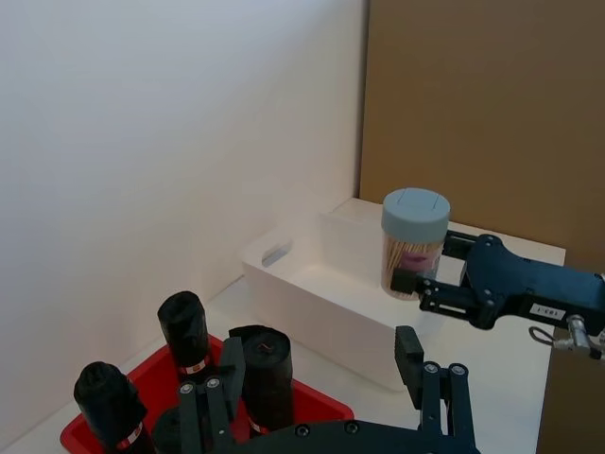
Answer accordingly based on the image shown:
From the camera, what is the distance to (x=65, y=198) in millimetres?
403

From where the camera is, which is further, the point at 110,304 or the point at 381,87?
the point at 381,87

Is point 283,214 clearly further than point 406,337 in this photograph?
Yes

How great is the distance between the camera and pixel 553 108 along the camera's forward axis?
687 millimetres

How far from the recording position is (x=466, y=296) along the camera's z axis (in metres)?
0.269

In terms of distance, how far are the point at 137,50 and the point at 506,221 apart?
30.09 inches

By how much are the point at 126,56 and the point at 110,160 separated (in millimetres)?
120

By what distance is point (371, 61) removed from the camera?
2.813ft

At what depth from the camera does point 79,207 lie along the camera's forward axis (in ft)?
1.373

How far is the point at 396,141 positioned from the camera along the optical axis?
88.5cm

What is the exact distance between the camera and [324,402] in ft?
1.257

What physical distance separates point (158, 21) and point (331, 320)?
42.0 cm

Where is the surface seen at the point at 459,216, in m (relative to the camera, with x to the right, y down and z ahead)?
(0.361, -0.013, 0.859)

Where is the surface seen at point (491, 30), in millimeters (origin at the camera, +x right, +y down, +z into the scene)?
(354, -361, 698)

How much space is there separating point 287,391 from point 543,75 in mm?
708

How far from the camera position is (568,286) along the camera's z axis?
26.7 cm

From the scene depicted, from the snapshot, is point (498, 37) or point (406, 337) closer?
point (406, 337)

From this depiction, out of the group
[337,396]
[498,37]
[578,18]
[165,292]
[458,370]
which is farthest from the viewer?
[498,37]

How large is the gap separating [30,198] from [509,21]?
80.0 centimetres

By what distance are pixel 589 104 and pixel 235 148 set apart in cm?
62.7

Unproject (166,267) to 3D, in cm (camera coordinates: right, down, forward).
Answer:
(-20.1, 6.7, 54.4)

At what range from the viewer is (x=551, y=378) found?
885mm

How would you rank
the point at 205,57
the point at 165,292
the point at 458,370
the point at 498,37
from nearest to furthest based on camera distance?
1. the point at 458,370
2. the point at 205,57
3. the point at 165,292
4. the point at 498,37
